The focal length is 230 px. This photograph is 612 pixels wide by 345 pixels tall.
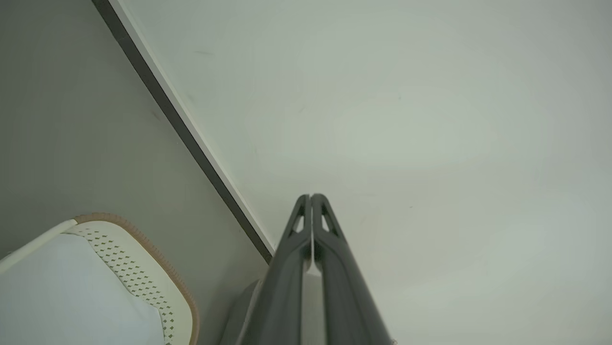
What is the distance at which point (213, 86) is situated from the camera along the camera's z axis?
59.5cm

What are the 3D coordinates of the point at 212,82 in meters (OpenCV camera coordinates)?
(-0.240, -0.258, 0.589)

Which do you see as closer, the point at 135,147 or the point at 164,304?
the point at 164,304

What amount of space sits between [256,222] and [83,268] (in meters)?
0.534

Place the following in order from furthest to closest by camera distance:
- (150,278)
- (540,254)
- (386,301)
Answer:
1. (386,301)
2. (540,254)
3. (150,278)

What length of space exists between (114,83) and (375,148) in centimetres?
67.1

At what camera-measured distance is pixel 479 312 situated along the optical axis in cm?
104.1

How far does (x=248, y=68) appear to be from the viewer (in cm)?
56.4

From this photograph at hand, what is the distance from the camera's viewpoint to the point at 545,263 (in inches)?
32.39

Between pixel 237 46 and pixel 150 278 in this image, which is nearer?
pixel 150 278

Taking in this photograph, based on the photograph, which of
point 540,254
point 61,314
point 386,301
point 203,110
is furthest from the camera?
point 386,301

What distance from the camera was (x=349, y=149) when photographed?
661 mm

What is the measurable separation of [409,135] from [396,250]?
1.512 feet

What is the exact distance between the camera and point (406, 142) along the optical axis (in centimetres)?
63.1

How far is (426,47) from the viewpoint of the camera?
503mm

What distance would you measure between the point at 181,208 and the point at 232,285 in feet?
1.021

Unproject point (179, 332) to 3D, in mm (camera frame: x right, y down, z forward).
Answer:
(-238, 279, 422)

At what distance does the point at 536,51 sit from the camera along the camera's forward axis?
1.562 feet

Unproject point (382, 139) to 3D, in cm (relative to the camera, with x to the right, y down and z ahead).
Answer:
(20.8, -12.0, 63.3)

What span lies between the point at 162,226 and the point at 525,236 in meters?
1.127

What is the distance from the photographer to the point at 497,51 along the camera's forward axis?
487 millimetres

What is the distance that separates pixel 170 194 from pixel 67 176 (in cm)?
23.0

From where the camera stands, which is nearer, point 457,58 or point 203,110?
point 457,58
